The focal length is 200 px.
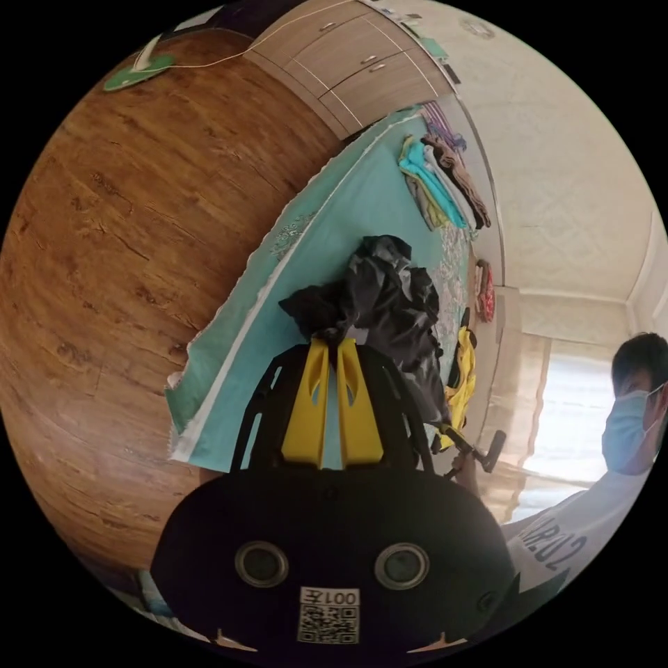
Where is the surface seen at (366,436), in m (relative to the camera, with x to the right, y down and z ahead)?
(0.010, 0.036, 0.067)

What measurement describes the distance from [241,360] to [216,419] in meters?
0.072

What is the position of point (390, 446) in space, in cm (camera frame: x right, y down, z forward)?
(1.9, 3.9, 6.3)

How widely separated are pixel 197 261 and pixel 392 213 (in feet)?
2.182

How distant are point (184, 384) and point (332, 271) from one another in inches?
11.50

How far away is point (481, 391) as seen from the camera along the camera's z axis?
1.840 m

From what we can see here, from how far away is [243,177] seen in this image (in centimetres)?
62.0

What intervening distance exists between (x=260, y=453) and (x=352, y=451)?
3.3cm

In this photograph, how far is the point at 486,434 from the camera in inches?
64.61

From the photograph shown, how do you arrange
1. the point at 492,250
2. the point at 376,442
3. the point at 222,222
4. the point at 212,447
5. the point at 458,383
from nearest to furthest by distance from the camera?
the point at 376,442 < the point at 212,447 < the point at 222,222 < the point at 458,383 < the point at 492,250

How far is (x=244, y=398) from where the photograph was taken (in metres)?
0.192

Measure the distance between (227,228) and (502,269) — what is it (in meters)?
2.780

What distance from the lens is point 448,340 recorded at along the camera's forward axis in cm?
86.6

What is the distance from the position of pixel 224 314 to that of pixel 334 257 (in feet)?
0.647

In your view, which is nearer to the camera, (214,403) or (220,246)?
(214,403)

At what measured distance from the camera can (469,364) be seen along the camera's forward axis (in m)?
1.135

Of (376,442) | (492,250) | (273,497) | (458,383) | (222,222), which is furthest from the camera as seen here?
(492,250)

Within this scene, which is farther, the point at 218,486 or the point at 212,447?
the point at 212,447

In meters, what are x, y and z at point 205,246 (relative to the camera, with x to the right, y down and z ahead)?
(-0.494, -0.343, 0.580)

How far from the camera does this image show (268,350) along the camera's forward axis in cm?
21.0

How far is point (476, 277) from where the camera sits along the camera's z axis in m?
1.855

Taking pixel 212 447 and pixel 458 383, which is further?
pixel 458 383

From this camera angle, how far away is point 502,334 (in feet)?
6.249
